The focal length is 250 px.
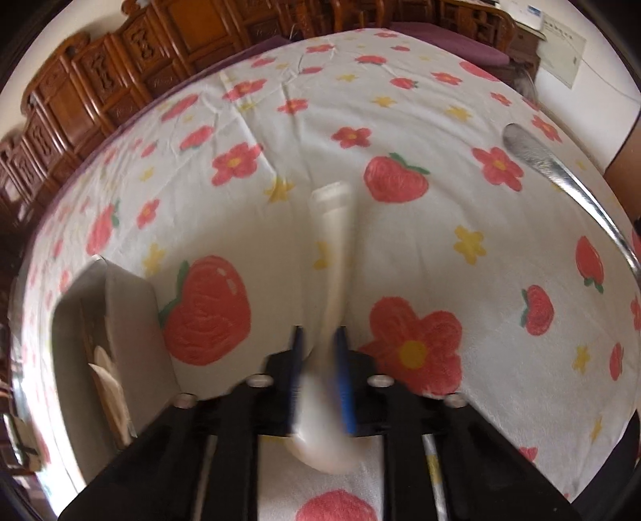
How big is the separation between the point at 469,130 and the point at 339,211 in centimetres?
16.9

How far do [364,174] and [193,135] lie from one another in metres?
0.228

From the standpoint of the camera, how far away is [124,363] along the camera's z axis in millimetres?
100

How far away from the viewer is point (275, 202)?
179mm

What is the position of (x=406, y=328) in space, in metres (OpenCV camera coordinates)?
(0.049, 0.032, 0.132)

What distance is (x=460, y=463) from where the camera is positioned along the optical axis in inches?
1.64

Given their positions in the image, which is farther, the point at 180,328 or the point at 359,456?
the point at 180,328

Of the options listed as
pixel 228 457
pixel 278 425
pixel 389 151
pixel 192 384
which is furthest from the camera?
pixel 389 151

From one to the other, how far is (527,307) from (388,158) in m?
0.154

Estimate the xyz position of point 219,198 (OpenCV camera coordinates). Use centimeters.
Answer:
(-8.6, -6.3, 19.2)

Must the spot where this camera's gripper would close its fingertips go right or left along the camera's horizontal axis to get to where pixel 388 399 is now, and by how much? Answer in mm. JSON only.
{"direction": "right", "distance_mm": 22}

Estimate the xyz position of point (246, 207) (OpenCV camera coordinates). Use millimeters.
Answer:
(-57, -51, 182)

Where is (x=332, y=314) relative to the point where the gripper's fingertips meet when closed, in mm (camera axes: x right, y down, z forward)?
(7, -11, 9)

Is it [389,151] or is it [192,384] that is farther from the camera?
[389,151]

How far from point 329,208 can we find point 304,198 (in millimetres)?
22

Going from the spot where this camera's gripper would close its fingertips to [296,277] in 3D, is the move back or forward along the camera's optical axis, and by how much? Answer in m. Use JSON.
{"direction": "forward", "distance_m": 0.024}

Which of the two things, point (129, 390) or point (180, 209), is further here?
point (180, 209)

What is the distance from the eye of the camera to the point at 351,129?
199mm

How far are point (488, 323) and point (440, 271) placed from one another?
46 mm

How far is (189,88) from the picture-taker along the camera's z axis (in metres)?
0.338

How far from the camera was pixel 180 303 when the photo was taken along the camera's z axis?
0.530 ft

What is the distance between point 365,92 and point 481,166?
0.510 feet

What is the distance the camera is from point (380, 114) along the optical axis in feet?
0.668

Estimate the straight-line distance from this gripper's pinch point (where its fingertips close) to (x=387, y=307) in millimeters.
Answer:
43

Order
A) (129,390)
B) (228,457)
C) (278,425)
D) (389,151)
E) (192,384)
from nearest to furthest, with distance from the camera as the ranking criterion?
(228,457), (278,425), (129,390), (192,384), (389,151)

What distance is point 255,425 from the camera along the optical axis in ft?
0.206

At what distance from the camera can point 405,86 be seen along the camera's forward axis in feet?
0.730
